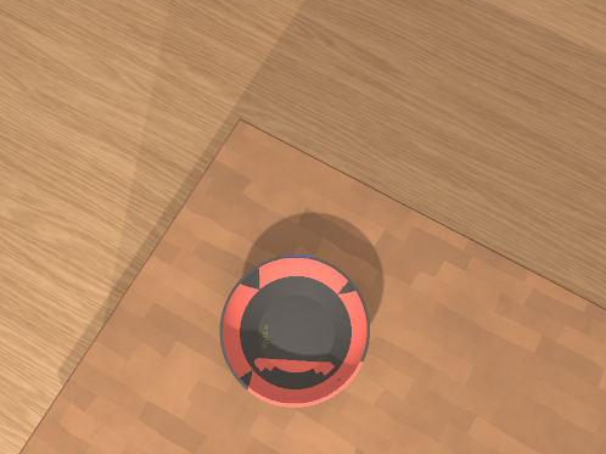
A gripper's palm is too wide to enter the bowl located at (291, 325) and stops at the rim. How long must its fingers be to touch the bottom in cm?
3.8
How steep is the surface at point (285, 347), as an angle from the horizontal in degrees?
0
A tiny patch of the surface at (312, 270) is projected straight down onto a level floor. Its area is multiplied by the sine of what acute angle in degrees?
27
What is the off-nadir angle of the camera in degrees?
16
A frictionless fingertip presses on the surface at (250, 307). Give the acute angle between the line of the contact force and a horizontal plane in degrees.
36
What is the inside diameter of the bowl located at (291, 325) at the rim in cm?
10.2
